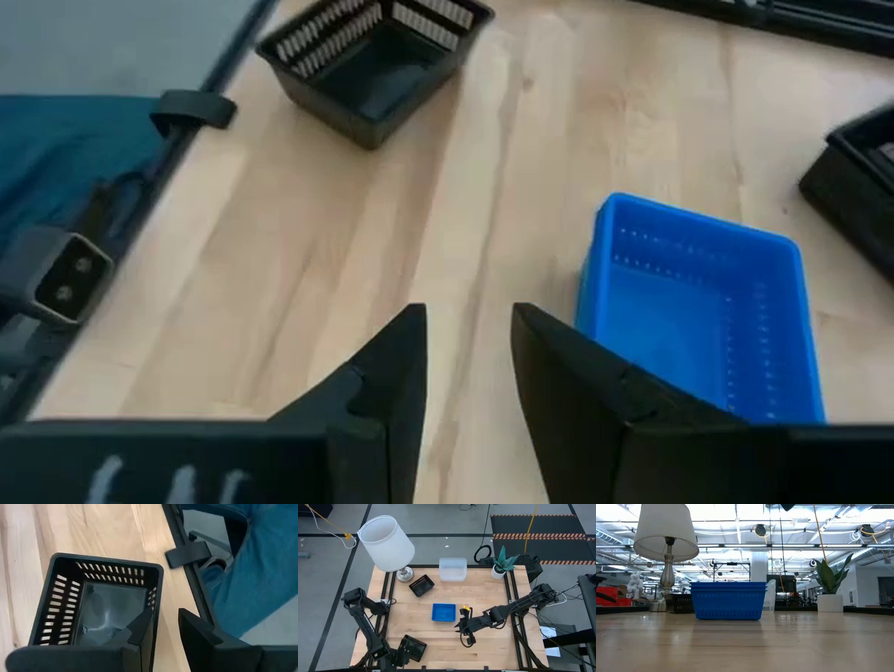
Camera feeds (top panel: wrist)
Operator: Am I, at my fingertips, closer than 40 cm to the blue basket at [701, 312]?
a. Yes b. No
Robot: a
